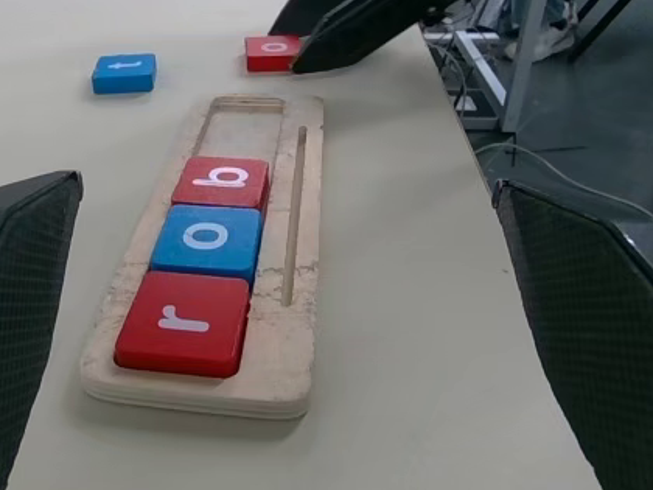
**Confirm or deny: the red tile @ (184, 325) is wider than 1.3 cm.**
Yep.

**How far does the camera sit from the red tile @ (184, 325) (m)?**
The camera is 0.154 m from the red tile @ (184, 325).

